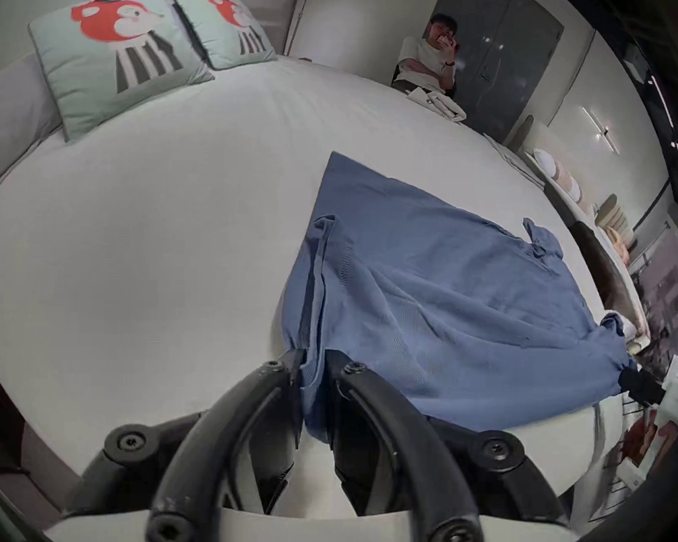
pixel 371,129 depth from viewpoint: 43.9 cm.
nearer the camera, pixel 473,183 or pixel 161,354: Pixel 161,354.
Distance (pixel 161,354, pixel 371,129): 51.2 cm.
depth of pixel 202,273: 16.8 cm.
